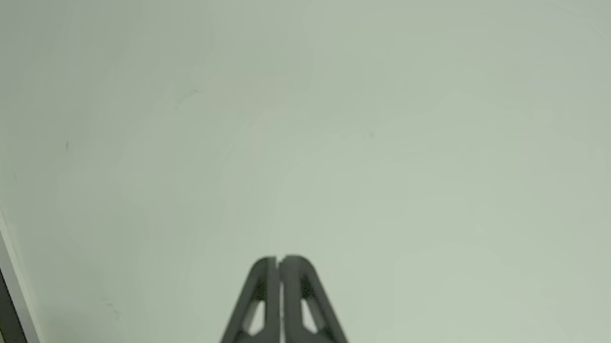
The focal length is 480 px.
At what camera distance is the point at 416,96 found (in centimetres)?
63.5

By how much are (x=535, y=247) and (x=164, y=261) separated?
56.4 centimetres

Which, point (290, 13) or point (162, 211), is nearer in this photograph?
point (290, 13)

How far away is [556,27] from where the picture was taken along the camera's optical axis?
60.7 cm

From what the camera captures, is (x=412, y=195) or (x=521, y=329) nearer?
(x=412, y=195)

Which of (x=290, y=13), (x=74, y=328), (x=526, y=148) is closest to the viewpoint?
(x=290, y=13)

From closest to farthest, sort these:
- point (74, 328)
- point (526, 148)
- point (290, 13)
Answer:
point (290, 13)
point (526, 148)
point (74, 328)

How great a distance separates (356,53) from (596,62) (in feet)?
0.965

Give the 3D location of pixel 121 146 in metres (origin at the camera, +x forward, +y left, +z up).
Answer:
(0.644, 0.250, 0.034)

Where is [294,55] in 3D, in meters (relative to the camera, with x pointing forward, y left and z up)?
(0.608, 0.014, 0.141)

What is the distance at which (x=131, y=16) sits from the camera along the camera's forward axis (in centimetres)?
58.1

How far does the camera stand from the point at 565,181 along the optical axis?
691mm

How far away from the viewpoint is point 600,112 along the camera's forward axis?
0.651 m

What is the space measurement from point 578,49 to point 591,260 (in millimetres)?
329

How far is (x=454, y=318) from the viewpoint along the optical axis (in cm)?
78.5

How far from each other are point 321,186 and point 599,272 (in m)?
0.462

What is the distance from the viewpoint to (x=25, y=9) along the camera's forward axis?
0.572 m

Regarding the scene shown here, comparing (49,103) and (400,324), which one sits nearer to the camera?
(49,103)

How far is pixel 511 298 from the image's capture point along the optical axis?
771 mm

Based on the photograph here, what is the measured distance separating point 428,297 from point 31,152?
632mm

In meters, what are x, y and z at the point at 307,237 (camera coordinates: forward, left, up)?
(0.712, -0.003, -0.099)

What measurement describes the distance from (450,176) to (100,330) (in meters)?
0.617

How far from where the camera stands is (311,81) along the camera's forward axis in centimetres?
62.2
